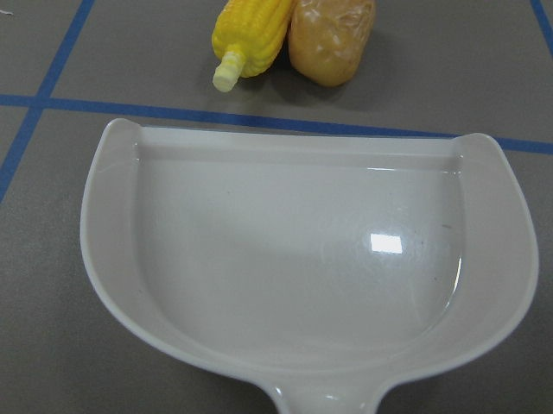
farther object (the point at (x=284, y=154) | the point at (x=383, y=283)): point at (x=284, y=154)
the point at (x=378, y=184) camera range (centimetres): 26
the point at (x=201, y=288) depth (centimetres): 22
